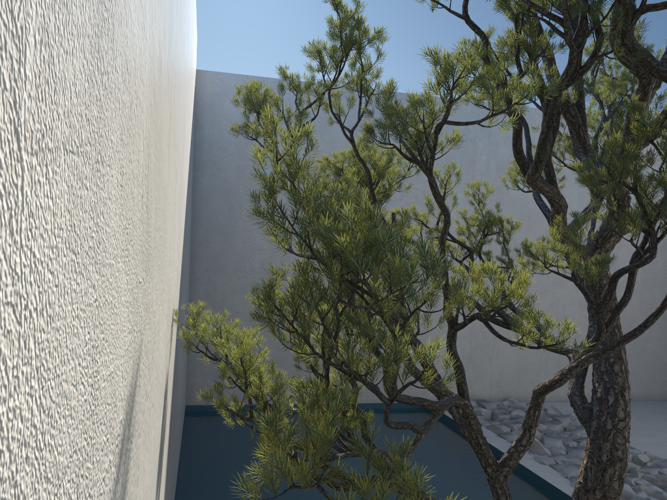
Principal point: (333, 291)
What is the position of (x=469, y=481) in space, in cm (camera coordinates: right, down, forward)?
(83, 116, 351)

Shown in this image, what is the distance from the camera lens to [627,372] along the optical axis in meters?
2.29

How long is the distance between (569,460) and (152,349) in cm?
328

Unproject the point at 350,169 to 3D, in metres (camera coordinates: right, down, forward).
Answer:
(0.07, -0.49, 2.32)

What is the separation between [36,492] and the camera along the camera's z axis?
39 centimetres

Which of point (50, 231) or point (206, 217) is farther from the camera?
point (206, 217)

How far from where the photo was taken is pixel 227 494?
316 centimetres

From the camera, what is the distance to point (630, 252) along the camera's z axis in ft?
18.5

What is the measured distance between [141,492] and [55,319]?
32.8 inches

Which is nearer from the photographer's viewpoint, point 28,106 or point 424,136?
point 28,106

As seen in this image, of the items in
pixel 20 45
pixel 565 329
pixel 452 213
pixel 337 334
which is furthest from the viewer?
pixel 452 213

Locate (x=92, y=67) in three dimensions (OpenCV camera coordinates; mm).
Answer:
(-221, -205, 527)

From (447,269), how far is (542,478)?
9.29 feet

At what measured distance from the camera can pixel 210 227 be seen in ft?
15.6

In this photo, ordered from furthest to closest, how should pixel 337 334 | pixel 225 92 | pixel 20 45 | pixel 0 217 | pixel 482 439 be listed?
pixel 225 92 > pixel 482 439 > pixel 337 334 > pixel 20 45 > pixel 0 217

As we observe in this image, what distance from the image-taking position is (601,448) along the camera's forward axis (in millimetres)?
2208

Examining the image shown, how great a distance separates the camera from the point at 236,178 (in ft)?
15.7

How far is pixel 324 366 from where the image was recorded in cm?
113

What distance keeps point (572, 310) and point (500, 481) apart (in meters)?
3.83

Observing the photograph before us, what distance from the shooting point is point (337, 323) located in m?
1.09

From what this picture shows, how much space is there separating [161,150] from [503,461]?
5.34ft

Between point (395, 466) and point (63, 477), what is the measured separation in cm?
54

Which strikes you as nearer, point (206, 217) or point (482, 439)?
point (482, 439)
